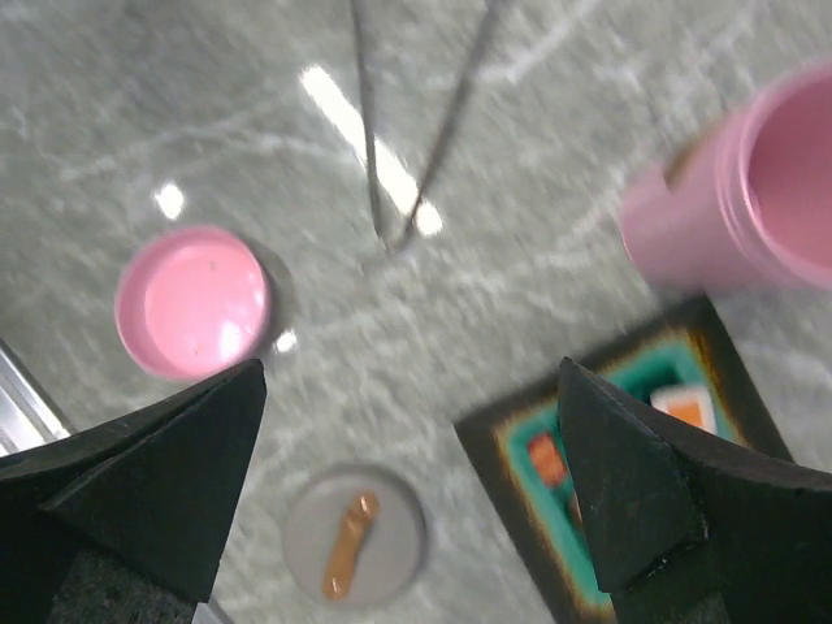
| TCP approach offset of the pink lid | 17.1 centimetres |
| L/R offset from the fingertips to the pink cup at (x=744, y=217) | 15.7 centimetres to the right |
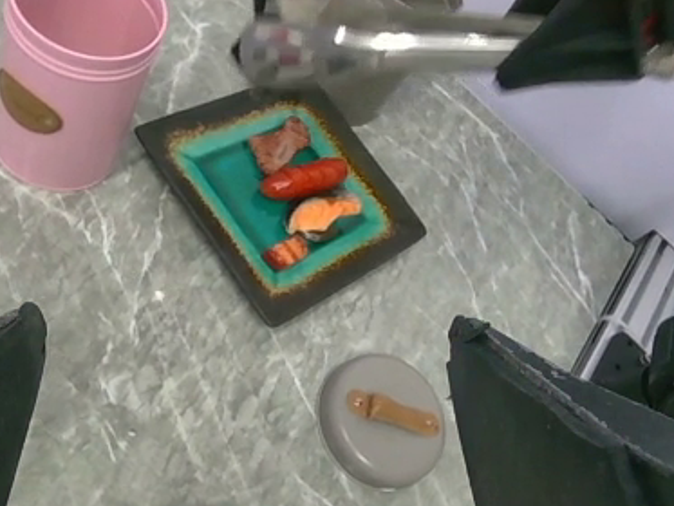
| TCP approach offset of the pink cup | 38.6 centimetres |
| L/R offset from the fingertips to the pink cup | 14.0 centimetres to the left |
